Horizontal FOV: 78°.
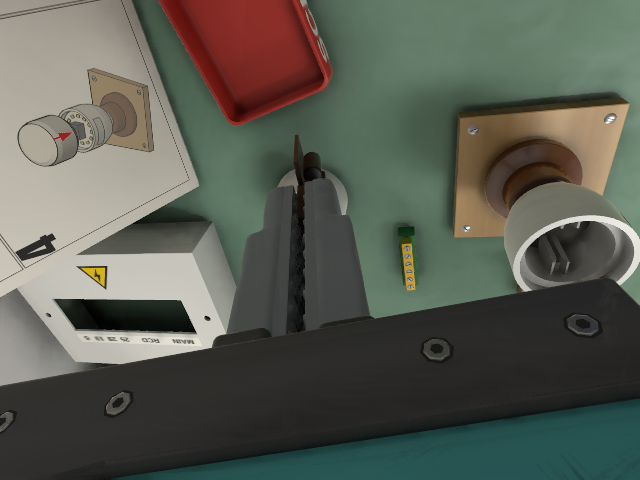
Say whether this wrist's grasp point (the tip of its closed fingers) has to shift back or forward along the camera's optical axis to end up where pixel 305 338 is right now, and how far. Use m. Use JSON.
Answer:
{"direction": "back", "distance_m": 0.086}

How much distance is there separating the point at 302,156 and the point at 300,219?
0.047 metres

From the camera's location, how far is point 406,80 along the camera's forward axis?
0.886ft

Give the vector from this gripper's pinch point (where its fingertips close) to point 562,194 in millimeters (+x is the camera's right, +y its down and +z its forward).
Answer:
(135, -11, 61)

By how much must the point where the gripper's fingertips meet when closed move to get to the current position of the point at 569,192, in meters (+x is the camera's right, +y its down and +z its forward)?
(0.139, -0.012, 0.061)

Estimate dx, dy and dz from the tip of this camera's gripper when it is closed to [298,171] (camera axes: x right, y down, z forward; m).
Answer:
(-0.002, -0.013, -0.001)

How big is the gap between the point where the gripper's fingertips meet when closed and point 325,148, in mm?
168

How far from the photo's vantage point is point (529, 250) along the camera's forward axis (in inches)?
9.96

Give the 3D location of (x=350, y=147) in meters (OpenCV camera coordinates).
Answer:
(0.023, -0.071, 0.305)

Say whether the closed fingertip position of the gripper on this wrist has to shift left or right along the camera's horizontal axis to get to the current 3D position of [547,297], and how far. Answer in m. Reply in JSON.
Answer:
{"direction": "right", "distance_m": 0.041}

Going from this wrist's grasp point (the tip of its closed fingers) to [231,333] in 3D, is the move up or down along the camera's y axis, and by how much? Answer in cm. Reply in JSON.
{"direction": "down", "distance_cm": 3.3}

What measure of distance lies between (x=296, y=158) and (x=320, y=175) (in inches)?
0.49

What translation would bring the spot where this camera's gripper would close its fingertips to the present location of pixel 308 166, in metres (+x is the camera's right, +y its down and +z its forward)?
(0.001, -0.016, 0.004)

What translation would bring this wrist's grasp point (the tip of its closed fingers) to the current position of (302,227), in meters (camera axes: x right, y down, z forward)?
(0.000, 0.009, -0.015)

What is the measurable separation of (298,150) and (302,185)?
0.016 meters

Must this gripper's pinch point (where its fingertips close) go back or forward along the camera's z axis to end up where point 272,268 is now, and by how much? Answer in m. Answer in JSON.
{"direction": "back", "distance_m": 0.047}

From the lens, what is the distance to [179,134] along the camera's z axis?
31.5 cm

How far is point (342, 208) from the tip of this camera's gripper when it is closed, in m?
0.152

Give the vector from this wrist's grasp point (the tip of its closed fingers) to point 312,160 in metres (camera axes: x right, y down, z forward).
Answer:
(0.003, -0.019, 0.008)

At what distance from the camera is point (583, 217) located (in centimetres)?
19.6
